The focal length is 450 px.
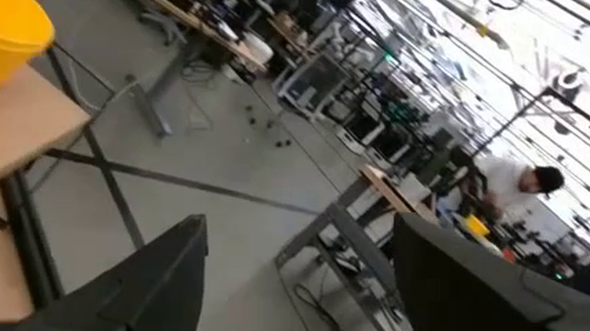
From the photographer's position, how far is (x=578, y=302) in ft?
0.220

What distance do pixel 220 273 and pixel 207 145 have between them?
1360mm

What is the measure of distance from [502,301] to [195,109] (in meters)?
3.818

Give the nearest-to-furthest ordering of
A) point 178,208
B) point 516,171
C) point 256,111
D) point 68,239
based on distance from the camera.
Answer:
point 68,239 → point 178,208 → point 516,171 → point 256,111

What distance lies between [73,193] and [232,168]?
5.198 ft

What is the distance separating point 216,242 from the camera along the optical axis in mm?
2425

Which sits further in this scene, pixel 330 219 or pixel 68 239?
pixel 330 219

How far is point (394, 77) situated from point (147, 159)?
3255mm

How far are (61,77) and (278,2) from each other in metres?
3.195

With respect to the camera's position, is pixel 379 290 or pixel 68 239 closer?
pixel 68 239

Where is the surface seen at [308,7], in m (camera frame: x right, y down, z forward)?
(0.146, -1.808, 5.105)

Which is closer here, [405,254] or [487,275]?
[487,275]

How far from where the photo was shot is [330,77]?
4.838 meters

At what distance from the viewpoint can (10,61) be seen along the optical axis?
10.80 inches

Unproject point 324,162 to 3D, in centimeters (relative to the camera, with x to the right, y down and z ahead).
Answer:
(32.4, -4.3, 532.6)

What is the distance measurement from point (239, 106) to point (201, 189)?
2141 millimetres

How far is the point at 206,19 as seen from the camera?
8.471 feet

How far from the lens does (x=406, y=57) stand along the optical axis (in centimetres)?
494.4

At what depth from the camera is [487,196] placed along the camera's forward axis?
2.769 meters

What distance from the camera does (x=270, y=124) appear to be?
4962 millimetres

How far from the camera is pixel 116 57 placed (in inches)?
128.48

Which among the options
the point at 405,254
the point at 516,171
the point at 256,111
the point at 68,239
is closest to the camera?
the point at 405,254

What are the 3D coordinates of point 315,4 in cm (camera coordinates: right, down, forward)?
(22.3, -182.8, 507.8)
